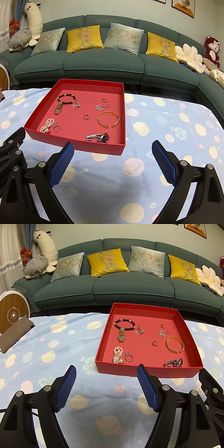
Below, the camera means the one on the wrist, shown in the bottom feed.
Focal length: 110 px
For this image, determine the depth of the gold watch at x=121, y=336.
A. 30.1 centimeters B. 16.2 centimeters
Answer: A
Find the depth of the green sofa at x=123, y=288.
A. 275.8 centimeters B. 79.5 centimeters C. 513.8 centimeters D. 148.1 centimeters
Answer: B
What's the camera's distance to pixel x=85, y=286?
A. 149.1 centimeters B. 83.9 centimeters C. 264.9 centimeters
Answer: B
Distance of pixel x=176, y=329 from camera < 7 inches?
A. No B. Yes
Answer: A
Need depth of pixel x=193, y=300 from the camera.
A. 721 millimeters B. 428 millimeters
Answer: A
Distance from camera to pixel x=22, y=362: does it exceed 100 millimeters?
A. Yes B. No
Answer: A
